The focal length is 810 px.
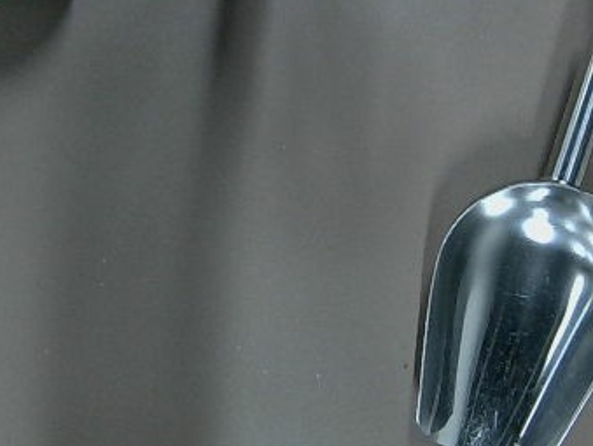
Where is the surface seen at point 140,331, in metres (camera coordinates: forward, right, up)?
(0.424, -0.080, -0.056)

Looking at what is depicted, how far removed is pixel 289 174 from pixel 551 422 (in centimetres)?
18.0

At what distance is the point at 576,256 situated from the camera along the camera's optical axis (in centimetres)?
38.7

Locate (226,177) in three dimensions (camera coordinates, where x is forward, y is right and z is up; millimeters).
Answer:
(423, -37, 24)

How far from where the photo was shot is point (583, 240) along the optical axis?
0.38 meters

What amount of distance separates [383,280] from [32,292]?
18.2cm

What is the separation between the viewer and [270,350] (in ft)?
1.39

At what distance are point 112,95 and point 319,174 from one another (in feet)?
0.38

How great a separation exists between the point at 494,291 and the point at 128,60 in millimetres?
221

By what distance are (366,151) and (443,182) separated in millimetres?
44

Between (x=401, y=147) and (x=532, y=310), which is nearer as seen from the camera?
(x=532, y=310)

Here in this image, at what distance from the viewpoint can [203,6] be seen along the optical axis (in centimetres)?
42.2

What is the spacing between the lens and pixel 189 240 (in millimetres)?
424

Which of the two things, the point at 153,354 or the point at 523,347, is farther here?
the point at 153,354

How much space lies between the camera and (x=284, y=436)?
0.42 m

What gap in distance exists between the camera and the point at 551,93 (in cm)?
42.2

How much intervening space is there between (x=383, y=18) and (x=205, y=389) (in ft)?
0.71

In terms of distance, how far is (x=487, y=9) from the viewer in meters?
0.42

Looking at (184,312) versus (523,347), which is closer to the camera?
(523,347)

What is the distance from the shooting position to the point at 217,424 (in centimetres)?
42.4

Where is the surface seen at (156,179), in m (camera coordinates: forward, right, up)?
(0.423, -0.073, 0.023)
